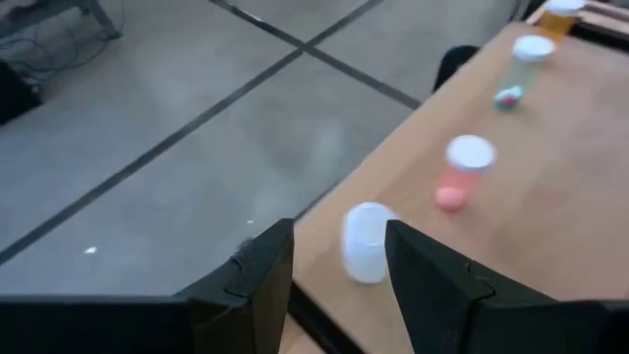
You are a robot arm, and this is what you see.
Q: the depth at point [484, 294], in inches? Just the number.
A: 2.4
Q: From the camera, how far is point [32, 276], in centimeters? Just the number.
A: 131.8
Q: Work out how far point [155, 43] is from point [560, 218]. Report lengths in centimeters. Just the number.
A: 258.3
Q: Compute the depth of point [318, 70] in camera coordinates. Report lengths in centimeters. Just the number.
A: 187.6
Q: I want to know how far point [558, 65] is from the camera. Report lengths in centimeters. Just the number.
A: 31.8
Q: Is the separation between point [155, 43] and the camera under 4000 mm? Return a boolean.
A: True
